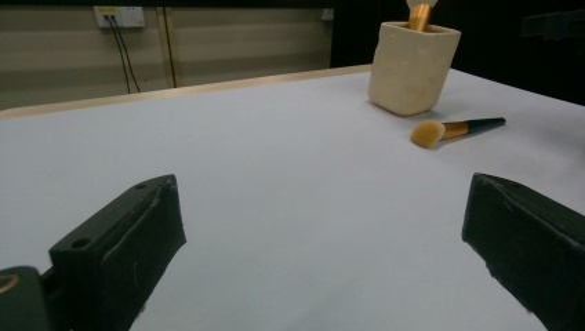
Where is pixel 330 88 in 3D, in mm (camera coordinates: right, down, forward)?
(61, -126, 490)

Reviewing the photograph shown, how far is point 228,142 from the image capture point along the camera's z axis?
1.052 feet

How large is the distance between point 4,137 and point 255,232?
28.9 cm

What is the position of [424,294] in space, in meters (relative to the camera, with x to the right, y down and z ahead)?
(0.081, 0.079, 0.183)

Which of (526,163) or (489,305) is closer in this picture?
(489,305)

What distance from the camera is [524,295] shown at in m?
0.072

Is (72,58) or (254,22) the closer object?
(72,58)

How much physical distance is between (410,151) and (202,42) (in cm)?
139.1

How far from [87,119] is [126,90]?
3.869 feet

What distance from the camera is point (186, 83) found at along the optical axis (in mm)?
1521

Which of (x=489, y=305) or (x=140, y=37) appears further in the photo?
(x=140, y=37)

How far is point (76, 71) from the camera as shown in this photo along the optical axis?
3.993ft

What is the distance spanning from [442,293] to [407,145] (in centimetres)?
19.3

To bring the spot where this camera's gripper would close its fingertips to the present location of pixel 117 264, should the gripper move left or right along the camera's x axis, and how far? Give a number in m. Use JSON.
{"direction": "left", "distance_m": 0.046}

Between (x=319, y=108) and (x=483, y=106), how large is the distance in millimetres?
267

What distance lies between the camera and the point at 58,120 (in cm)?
33.8

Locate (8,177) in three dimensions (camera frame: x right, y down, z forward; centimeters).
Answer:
(-23.9, 1.0, 25.1)

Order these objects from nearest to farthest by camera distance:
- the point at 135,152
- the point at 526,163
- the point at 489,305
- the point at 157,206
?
the point at 157,206
the point at 489,305
the point at 135,152
the point at 526,163

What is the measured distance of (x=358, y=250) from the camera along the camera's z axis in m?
0.209

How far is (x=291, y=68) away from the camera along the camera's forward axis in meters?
1.782

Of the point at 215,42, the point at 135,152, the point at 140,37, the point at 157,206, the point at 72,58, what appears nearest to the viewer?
the point at 157,206

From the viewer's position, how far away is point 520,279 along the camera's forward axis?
0.072 m

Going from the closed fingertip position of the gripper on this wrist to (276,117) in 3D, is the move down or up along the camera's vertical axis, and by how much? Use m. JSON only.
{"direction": "up", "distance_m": 0.068}

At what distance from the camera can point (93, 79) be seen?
1.266 metres

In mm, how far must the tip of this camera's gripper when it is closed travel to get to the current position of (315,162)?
188

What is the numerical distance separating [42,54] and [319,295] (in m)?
1.454

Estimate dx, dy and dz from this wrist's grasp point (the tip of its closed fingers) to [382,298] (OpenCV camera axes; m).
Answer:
(0.044, 0.072, 0.066)
